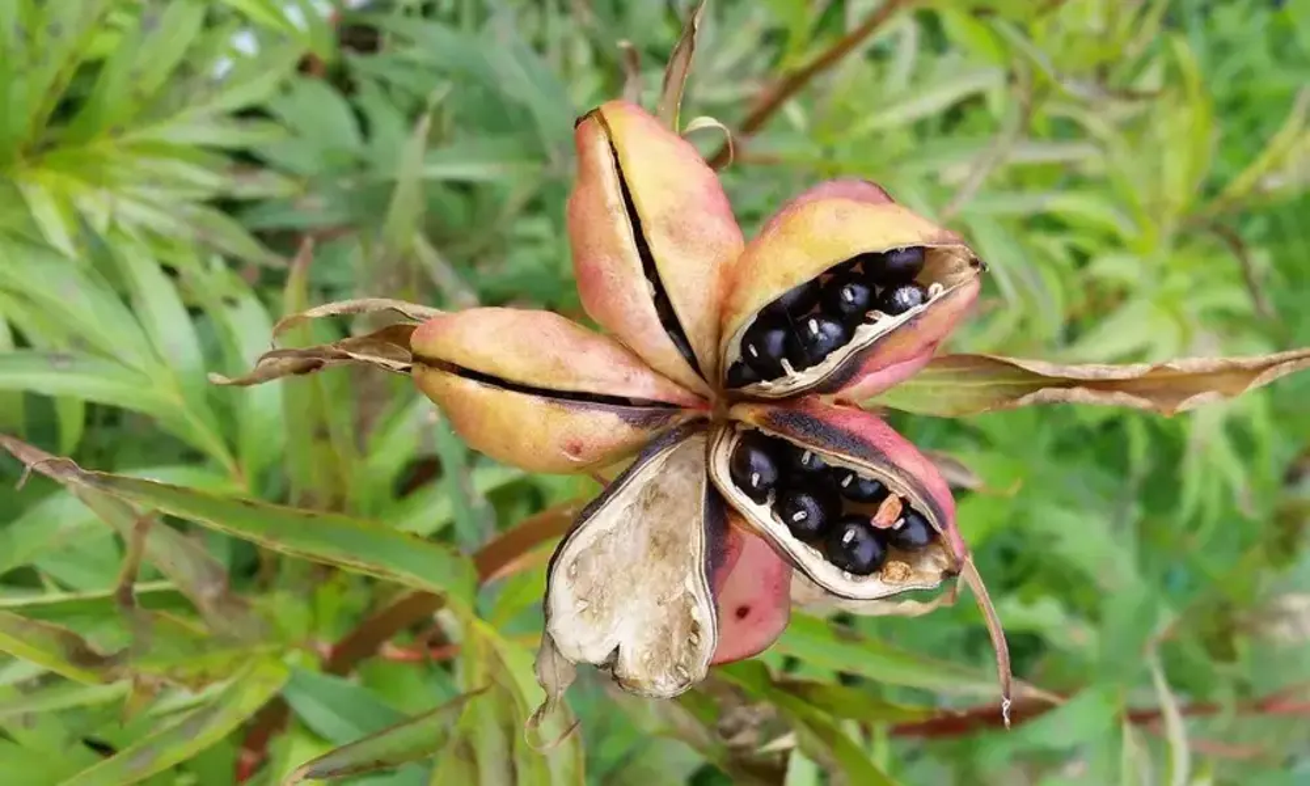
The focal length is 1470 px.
Relative to the camera, the cluster of black seeds at (x=823, y=502) sits at a depth of 17.5 centimetres.
The Euclidean distance from the star-shaped seed pod at (x=714, y=405) to the wilted leaf at (x=330, y=356) measures 4.8 centimetres.
Of the two, the narrow green leaf at (x=309, y=535) and the split seed pod at (x=541, y=389), the one nearest the camera is the split seed pod.
The camera is separated from the wilted leaf at (x=330, y=356) by 18.1 centimetres.
